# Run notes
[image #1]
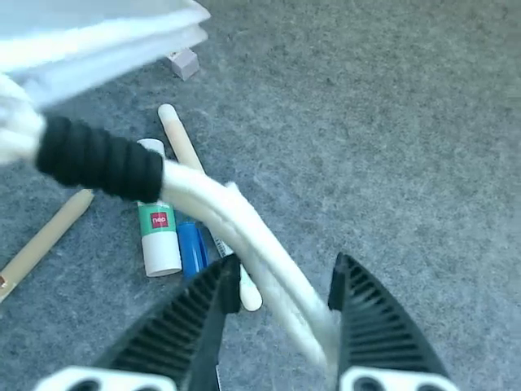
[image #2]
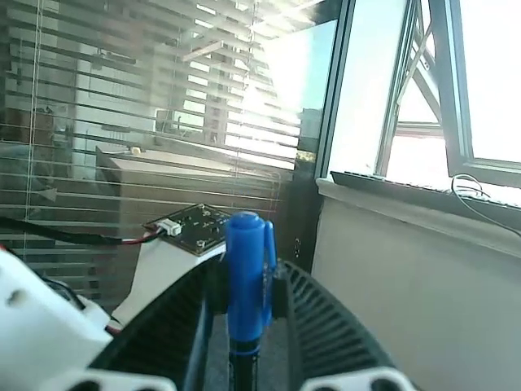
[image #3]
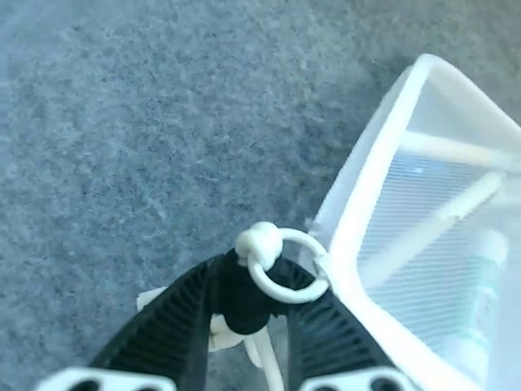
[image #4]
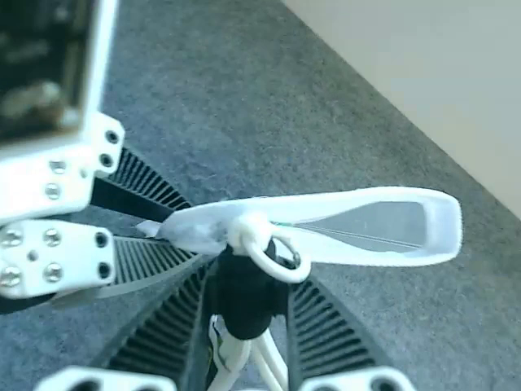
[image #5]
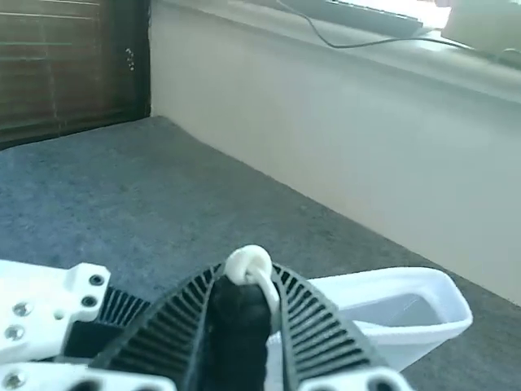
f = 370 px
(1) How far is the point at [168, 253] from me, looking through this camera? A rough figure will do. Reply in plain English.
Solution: About 51 cm.
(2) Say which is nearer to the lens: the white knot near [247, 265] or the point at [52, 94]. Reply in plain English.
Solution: The nearer one is the white knot near [247, 265].
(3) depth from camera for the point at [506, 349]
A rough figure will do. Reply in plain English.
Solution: About 44 cm from the camera.
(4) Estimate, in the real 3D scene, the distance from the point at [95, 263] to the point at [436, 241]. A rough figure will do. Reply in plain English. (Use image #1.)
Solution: approx 21 cm
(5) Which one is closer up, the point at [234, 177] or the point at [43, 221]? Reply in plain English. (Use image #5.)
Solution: The point at [43, 221], it seems.
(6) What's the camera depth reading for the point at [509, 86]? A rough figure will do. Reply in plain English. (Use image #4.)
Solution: Estimated at 41 cm.
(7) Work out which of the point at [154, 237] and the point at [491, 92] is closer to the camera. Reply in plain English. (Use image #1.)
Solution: The point at [154, 237] is closer.
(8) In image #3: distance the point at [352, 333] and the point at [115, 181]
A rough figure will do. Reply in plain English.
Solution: That's roughly 14 cm.
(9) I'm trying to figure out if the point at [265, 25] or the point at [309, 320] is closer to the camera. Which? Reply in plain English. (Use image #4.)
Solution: Closer: the point at [309, 320]
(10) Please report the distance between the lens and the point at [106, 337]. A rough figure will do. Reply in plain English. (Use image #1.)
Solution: Estimated at 20 cm.
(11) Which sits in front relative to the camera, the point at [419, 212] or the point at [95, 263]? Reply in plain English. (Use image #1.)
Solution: The nearer one is the point at [95, 263].
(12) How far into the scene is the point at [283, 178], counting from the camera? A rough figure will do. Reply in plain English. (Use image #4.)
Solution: Looks like 38 cm.
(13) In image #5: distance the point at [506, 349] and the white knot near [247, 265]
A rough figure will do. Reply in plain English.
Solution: approx 48 cm
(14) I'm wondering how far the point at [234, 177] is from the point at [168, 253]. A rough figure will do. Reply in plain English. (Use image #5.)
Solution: About 28 cm, straight-line.
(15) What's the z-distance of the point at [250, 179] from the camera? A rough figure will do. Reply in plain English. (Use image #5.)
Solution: Maybe 75 cm.
